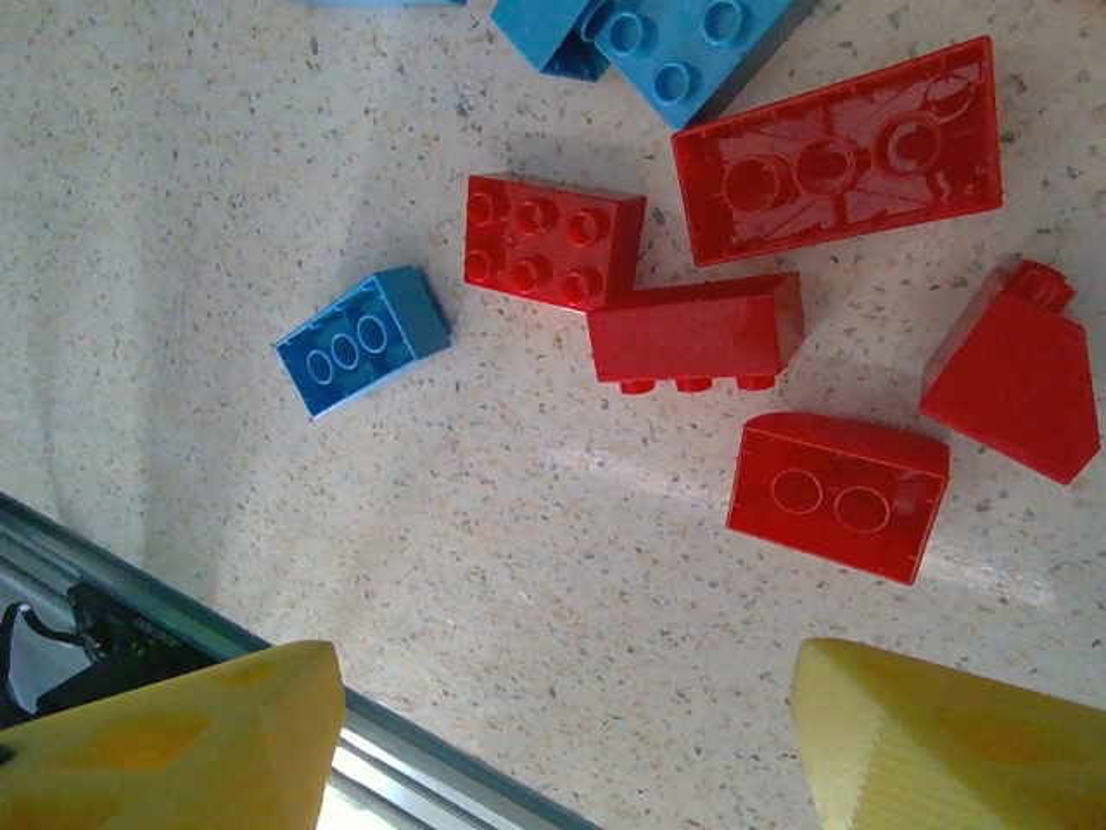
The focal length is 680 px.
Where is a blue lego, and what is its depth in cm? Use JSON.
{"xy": [370, 336], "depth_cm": 23.3}
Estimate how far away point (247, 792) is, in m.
0.066
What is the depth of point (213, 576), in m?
0.386
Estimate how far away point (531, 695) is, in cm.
28.5
